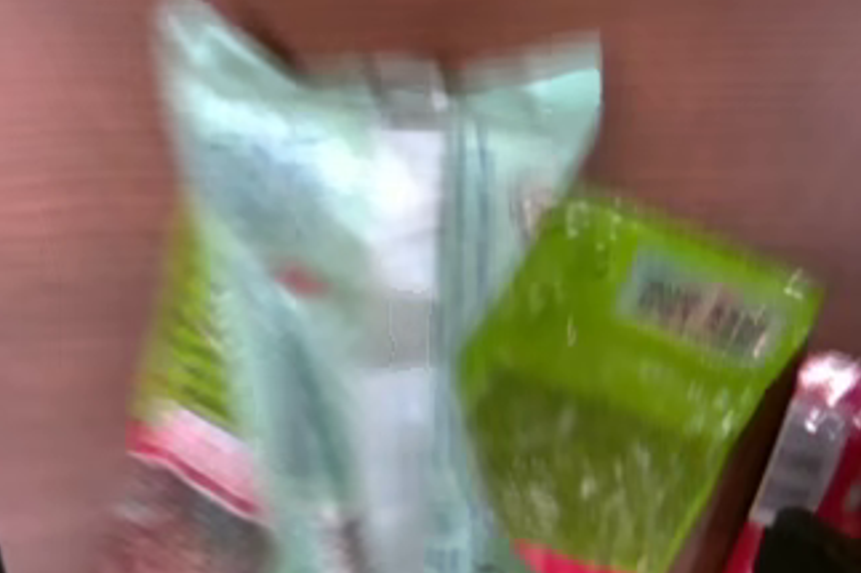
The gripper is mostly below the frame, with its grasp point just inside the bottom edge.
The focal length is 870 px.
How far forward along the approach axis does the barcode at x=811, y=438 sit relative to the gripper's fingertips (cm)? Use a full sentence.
Along the gripper's pointing direction, the barcode at x=811, y=438 lies ahead of the fingertips by 9.3 cm.

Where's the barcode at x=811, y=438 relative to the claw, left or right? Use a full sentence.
With respect to the fingers, the barcode at x=811, y=438 is located on the right.

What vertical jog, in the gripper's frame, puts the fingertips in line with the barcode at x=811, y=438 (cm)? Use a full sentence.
In the tool frame, the vertical correction needed to align with the barcode at x=811, y=438 is 5.7 cm down.

